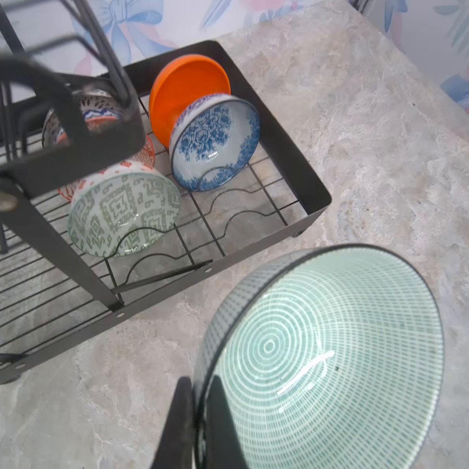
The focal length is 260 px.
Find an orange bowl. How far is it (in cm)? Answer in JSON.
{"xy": [185, 85], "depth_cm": 33.3}
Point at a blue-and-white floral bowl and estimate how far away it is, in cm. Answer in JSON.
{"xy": [214, 146], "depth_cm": 35.9}
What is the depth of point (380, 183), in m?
0.371
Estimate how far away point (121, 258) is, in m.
0.325
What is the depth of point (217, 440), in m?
0.065
